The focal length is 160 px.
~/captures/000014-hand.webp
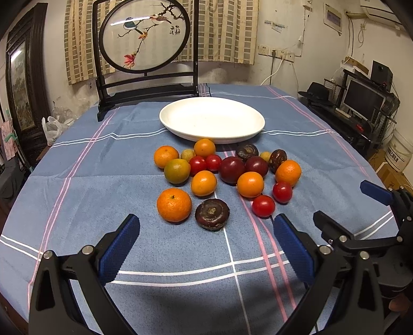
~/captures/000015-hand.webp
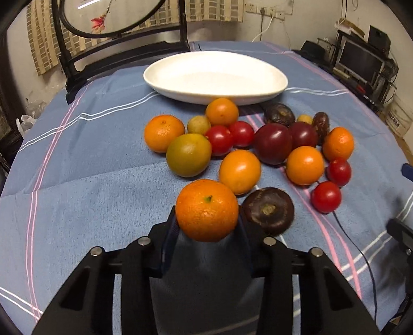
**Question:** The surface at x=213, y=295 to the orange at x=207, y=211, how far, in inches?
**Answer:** 2.6 inches

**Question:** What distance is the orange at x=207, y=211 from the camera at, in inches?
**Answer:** 3.7 inches

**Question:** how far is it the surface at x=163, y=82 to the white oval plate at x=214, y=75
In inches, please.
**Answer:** 4.0 inches

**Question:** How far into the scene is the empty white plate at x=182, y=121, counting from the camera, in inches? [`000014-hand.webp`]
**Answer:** 15.8 inches

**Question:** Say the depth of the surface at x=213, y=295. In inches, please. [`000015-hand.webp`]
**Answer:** 3.5 inches

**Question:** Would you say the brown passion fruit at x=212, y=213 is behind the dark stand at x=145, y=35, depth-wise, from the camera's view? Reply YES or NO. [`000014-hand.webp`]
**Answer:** NO

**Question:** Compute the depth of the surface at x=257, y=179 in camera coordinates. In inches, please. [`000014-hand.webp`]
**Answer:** 8.6 inches

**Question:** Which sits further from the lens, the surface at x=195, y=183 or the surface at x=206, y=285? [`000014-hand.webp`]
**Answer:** The surface at x=195, y=183

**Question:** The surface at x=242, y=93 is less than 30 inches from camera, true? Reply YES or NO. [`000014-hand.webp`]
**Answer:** YES

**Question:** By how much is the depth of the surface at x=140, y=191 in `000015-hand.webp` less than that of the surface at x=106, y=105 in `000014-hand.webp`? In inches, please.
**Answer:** 13.4 inches

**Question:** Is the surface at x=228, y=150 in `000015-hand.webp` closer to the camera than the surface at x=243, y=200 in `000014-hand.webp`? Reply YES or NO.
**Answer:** YES

